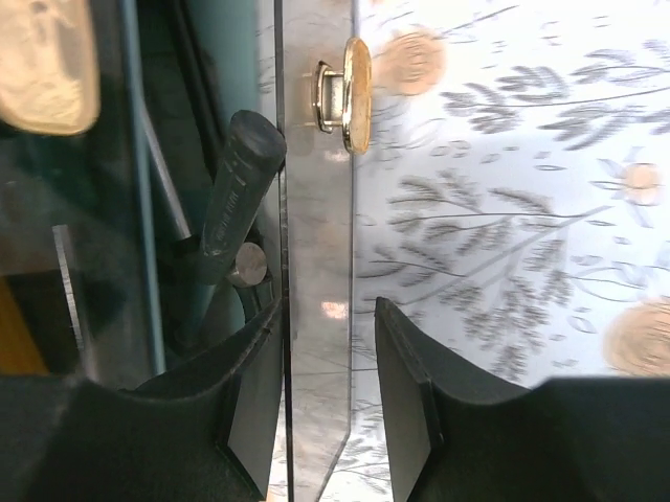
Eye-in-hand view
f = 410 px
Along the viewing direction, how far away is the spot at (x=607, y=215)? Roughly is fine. 17 cm.
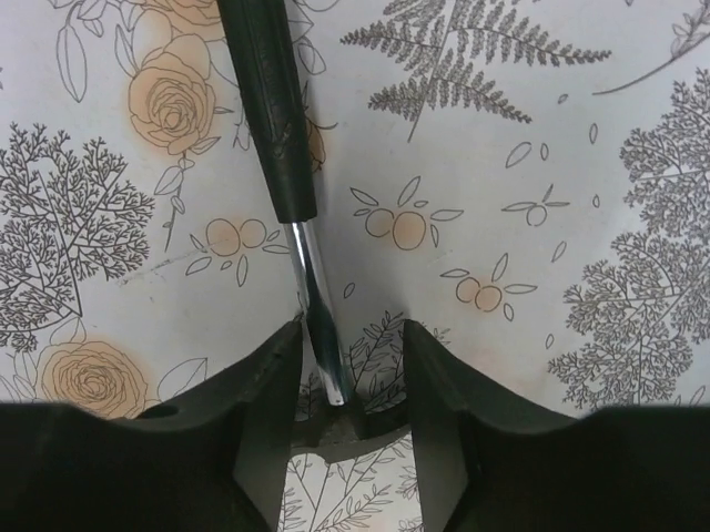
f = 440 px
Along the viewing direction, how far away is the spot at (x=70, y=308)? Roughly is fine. 15 cm.
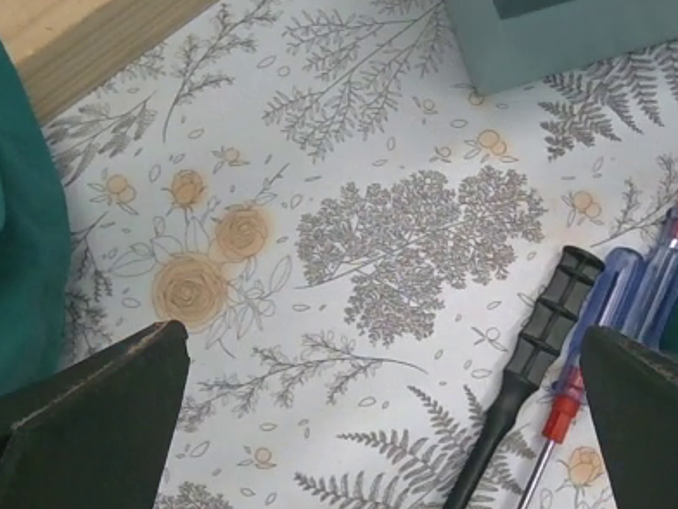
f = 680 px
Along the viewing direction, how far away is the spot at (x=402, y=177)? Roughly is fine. 36 cm.
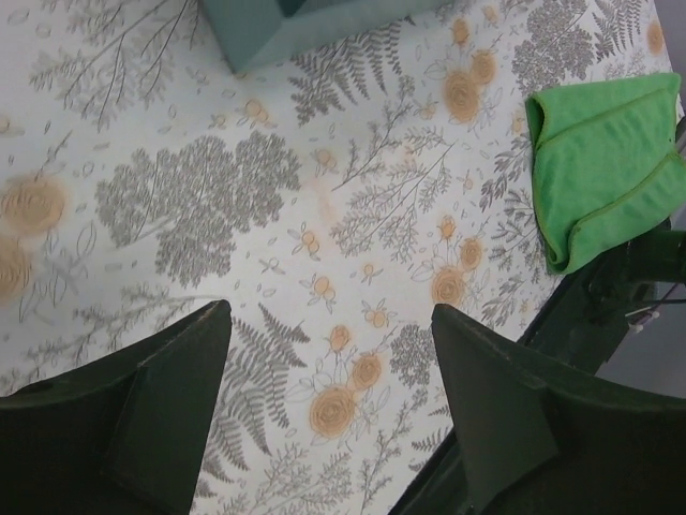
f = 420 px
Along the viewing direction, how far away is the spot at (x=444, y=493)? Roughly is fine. 39 cm.
